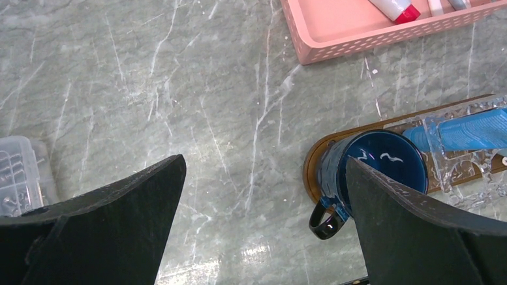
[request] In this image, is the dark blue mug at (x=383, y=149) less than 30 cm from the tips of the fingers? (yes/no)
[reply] yes
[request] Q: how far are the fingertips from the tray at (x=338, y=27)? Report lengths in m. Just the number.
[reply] 0.293
